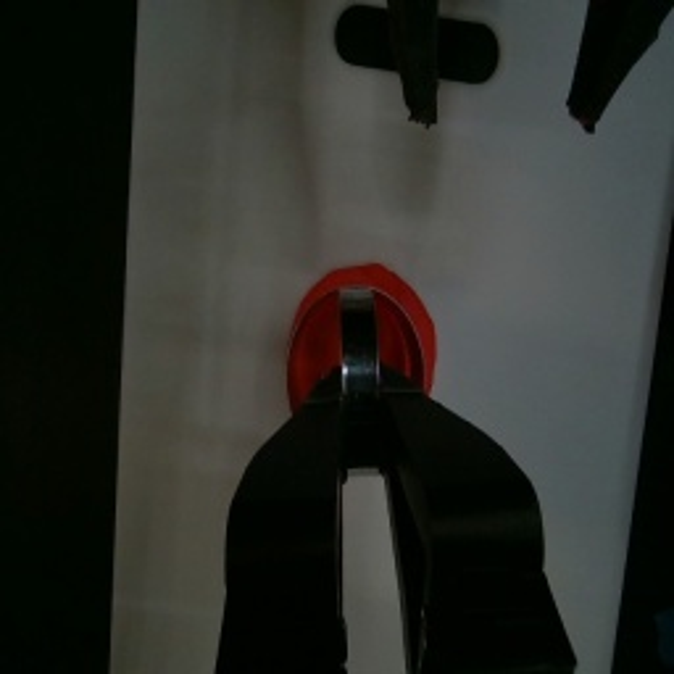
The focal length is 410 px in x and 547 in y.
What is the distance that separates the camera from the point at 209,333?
0.22 metres

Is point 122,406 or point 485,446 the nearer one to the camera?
point 485,446

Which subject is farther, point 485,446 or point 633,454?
point 633,454

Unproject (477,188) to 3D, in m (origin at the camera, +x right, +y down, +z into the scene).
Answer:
(0.074, -0.059, 0.215)

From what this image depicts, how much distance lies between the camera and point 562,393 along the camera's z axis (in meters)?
0.22

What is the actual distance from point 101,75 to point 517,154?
8.59 inches

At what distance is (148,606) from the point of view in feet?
0.76

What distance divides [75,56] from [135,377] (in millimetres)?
128

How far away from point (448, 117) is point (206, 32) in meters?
0.13

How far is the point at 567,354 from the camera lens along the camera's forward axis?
22.2cm

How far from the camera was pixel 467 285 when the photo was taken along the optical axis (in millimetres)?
219

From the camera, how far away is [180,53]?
0.21 m

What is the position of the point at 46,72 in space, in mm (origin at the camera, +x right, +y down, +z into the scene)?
(-150, -102, 211)

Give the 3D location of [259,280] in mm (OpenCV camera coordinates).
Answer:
(-41, -23, 218)

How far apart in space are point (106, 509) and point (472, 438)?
0.22 meters

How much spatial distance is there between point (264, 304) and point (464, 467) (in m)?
0.16

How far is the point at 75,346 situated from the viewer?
0.22 meters

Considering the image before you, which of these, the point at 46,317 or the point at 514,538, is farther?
the point at 46,317

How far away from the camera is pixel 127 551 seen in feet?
0.75

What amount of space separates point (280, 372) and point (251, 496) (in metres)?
0.15

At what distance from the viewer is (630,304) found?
0.22m
